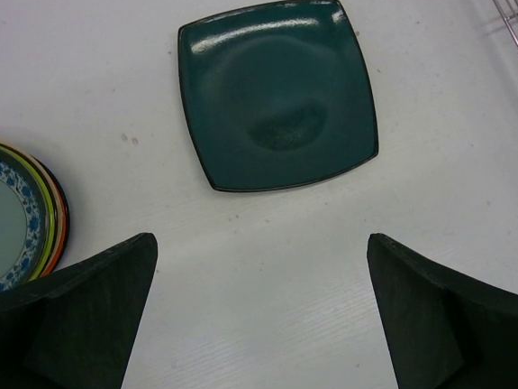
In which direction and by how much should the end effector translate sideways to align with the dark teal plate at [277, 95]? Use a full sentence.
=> Compared with the fingertips, the dark teal plate at [277, 95] sits off to the side by 0.4 inches to the right.
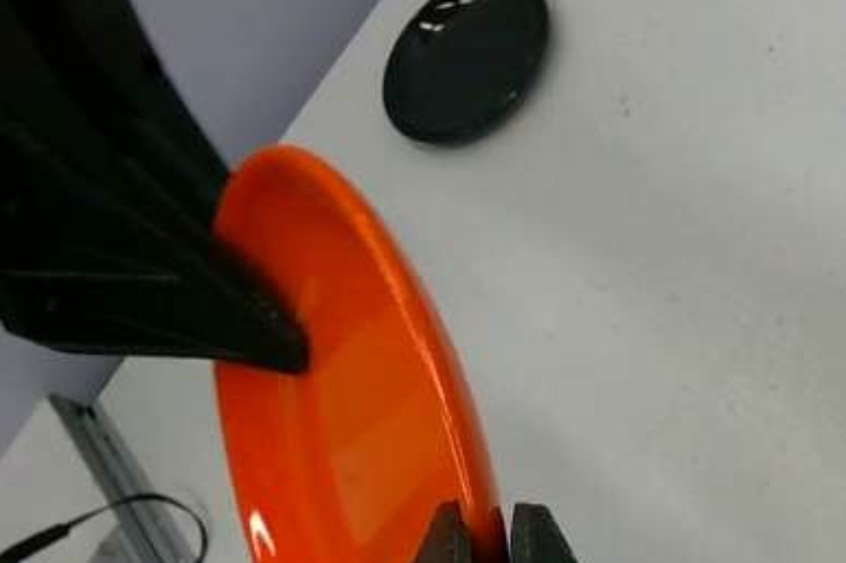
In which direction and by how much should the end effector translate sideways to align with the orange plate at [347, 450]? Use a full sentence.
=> Compared with the fingertips, the orange plate at [347, 450] sits off to the side by 1.4 inches to the left.
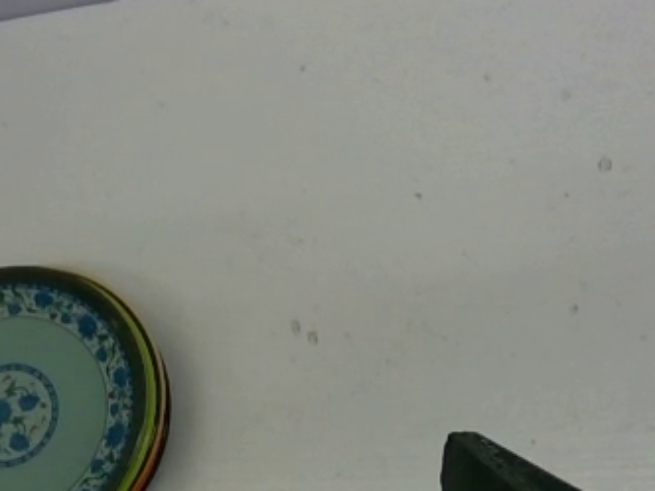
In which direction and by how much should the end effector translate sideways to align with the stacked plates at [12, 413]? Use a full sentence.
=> Compared with the fingertips, the stacked plates at [12, 413] sits off to the side by 4.3 inches to the left.
